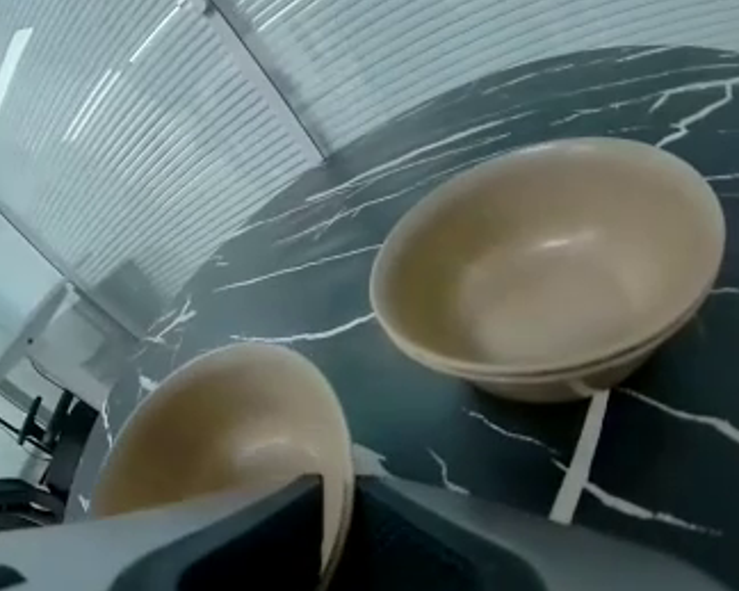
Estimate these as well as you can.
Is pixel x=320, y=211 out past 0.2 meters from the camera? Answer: yes
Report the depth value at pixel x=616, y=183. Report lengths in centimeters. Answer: approximately 12.3 centimeters
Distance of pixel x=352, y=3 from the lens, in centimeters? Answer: approximately 50.9 centimeters
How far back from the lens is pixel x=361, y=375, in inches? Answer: approximately 7.1 inches
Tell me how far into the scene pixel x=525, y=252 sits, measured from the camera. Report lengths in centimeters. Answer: approximately 16.0 centimeters
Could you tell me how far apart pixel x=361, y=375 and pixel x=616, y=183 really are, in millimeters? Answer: approximately 148 millimeters
